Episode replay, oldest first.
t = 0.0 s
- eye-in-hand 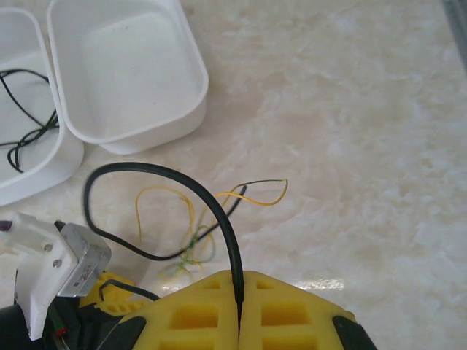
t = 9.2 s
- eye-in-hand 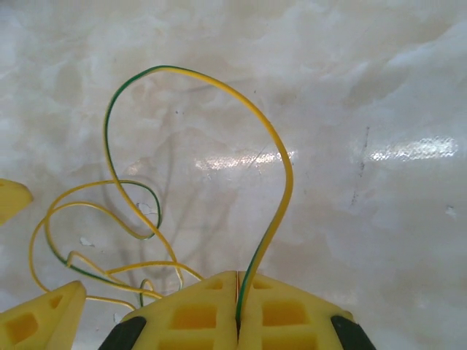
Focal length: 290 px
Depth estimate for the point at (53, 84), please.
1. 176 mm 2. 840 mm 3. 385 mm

1. 176 mm

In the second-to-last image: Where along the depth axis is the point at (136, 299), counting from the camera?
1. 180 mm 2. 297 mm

2. 297 mm

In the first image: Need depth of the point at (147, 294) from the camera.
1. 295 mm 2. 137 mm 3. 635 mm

1. 295 mm

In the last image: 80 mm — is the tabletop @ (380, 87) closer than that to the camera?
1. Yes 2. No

2. No

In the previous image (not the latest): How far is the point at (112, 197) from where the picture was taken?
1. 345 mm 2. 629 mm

1. 345 mm

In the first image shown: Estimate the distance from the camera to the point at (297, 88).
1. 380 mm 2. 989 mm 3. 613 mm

1. 380 mm

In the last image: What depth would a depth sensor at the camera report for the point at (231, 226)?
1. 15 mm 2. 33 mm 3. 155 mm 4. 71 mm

3. 155 mm

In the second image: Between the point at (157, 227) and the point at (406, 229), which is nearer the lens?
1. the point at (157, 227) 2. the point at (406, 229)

2. the point at (406, 229)

